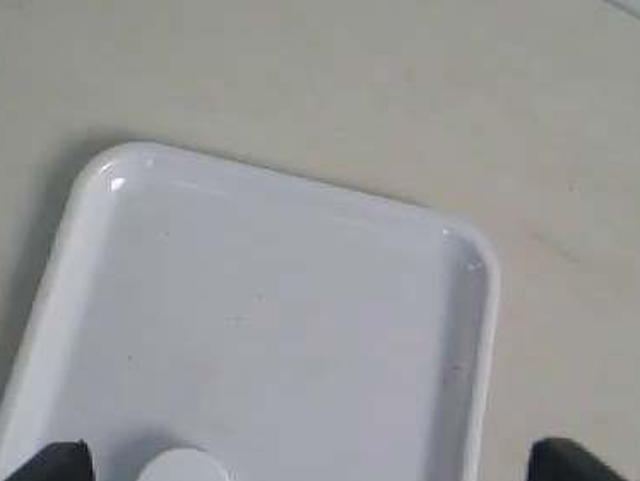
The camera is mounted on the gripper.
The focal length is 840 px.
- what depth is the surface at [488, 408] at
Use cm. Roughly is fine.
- 39 cm
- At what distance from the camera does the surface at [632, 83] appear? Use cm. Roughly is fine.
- 46 cm
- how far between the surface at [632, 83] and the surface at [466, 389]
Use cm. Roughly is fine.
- 20 cm
